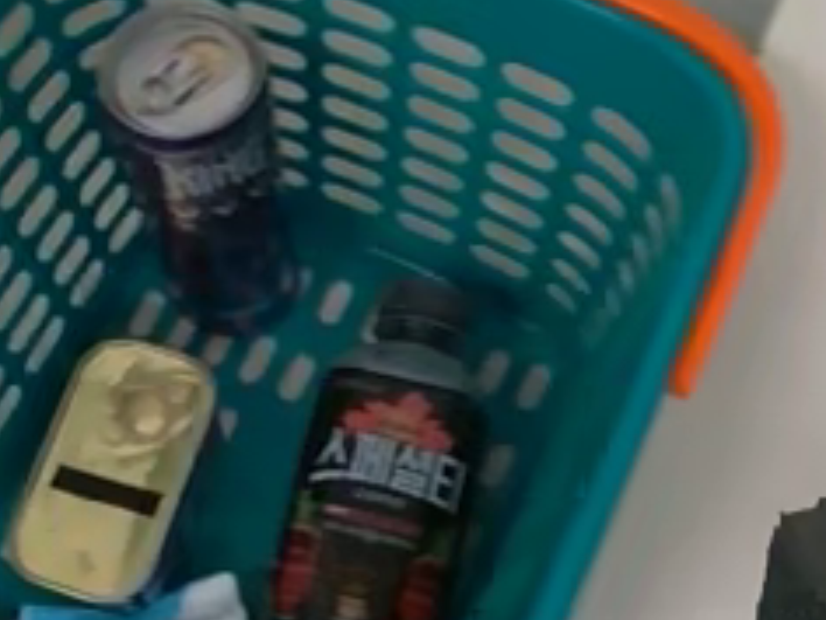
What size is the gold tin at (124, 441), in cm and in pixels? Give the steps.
Actual size ≈ 9.8 cm
Endpoints: (68, 592), (159, 349)
Size in the image = √((159 − 68)² + (592 − 349)²) = 259 px
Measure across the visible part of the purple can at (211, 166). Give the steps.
Actual size ≈ 4.7 cm
Endpoints: (135, 177), (274, 158)
Size in the image = √((274 − 135)² + (177 − 158)²) = 140 px
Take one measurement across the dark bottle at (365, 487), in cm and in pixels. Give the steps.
Actual size ≈ 6.1 cm
Endpoints: (300, 473), (467, 510)
Size in the image = √((467 − 300)² + (510 − 473)²) = 171 px
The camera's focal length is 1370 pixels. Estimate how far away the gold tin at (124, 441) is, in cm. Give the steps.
Distance = focal length × actual size / size in the image = 1370 × 9.8 / 259 = 51.8 cm
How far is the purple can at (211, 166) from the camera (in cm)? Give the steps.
Distance = focal length × actual size / size in the image = 1370 × 4.7 / 140 = 46.0 cm
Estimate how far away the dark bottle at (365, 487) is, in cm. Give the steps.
Distance = focal length × actual size / size in the image = 1370 × 6.1 / 171 = 48.9 cm
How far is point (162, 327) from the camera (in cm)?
58.0
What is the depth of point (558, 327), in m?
0.56
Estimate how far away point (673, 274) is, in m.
0.37
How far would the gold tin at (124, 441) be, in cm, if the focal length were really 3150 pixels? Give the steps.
Distance = focal length × actual size / size in the image = 3150 × 9.8 / 259 = 119.2 cm
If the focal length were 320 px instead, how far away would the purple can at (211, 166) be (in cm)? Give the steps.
Distance = focal length × actual size / size in the image = 320 × 4.7 / 140 = 10.7 cm
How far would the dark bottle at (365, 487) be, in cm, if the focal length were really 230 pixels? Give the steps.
Distance = focal length × actual size / size in the image = 230 × 6.1 / 171 = 8.2 cm
